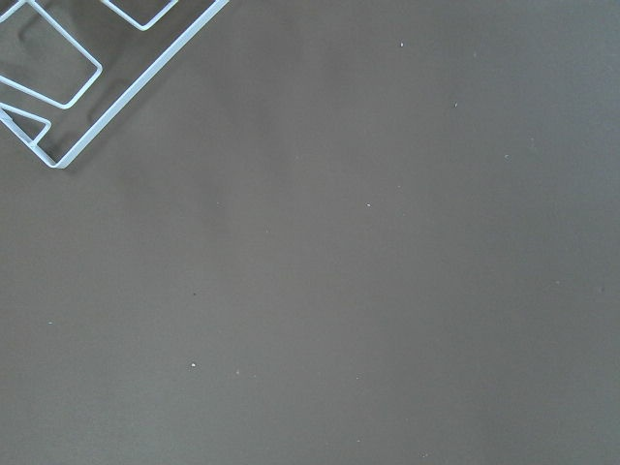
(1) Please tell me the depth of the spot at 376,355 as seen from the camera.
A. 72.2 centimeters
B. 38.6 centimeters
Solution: B. 38.6 centimeters
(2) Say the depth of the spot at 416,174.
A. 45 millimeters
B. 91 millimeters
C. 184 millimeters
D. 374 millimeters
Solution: D. 374 millimeters
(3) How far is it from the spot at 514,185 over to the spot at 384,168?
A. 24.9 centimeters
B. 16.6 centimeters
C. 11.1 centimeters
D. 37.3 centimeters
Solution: C. 11.1 centimeters
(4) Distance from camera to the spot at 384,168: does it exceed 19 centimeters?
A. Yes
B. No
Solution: A. Yes
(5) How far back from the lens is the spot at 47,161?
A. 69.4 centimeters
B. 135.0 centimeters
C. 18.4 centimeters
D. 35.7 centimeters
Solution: D. 35.7 centimeters
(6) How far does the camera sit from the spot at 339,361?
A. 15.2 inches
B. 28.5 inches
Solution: A. 15.2 inches
